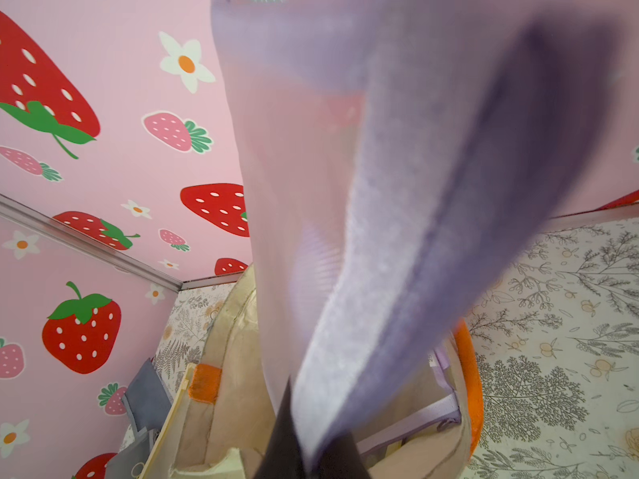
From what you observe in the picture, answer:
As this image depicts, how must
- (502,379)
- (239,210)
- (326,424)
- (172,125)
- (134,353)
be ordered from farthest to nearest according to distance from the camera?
1. (134,353)
2. (239,210)
3. (172,125)
4. (502,379)
5. (326,424)

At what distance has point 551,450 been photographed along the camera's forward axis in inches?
11.96

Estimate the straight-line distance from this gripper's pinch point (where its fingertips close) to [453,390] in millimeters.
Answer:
182

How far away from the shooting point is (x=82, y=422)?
0.66 meters

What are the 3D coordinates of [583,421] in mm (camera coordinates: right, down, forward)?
(282, 182, 302)

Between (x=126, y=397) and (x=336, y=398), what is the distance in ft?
3.08

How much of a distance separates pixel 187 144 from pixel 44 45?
0.18 m

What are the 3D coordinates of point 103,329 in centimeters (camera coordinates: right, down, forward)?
(-60.0, 23.2, 72.5)

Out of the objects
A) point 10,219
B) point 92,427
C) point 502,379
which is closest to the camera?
point 502,379

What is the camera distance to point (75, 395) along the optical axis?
656 millimetres

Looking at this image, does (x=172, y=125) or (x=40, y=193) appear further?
(x=40, y=193)

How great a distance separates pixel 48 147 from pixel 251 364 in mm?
490

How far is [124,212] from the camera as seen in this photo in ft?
1.92

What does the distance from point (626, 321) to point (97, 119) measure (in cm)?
72.7

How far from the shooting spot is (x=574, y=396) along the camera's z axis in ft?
1.03

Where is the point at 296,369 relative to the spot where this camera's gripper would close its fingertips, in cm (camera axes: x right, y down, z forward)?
(-0.4, -1.4, -1.9)

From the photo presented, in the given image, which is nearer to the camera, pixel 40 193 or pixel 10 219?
pixel 40 193

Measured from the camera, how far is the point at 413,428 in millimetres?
250

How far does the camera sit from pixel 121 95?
0.34 meters

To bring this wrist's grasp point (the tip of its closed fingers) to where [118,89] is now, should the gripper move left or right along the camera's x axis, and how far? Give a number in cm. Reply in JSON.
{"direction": "left", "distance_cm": 26.0}

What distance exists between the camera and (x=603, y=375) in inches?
12.19

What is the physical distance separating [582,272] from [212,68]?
0.52 metres

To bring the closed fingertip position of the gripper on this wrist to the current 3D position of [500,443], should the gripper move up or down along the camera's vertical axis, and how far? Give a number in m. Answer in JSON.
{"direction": "down", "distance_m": 0.173}

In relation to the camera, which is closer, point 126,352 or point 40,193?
point 40,193

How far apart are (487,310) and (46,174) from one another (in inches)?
32.01

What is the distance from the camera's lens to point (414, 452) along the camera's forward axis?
0.23 metres

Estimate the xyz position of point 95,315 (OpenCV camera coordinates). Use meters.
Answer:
(-0.614, 0.194, 0.714)
